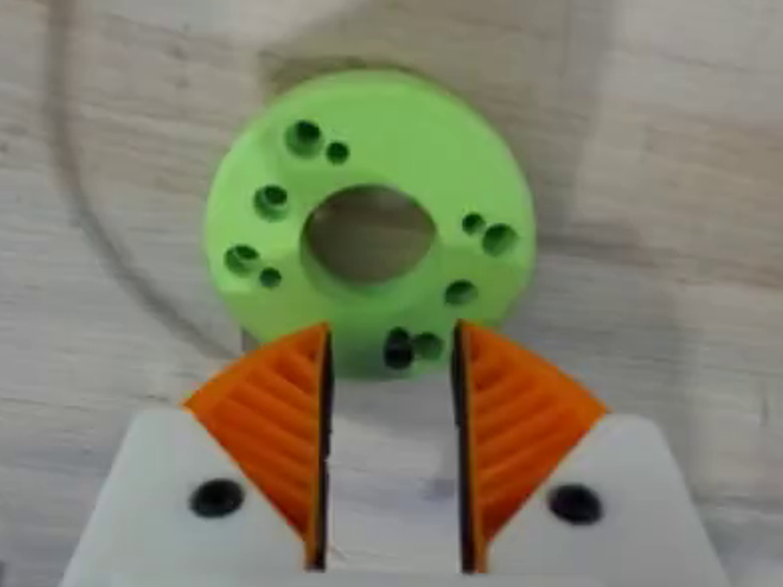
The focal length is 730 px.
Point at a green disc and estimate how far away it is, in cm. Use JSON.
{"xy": [369, 128], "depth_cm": 17.8}
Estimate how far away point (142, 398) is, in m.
0.24
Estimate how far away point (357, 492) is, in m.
0.27
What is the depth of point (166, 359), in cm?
23.6
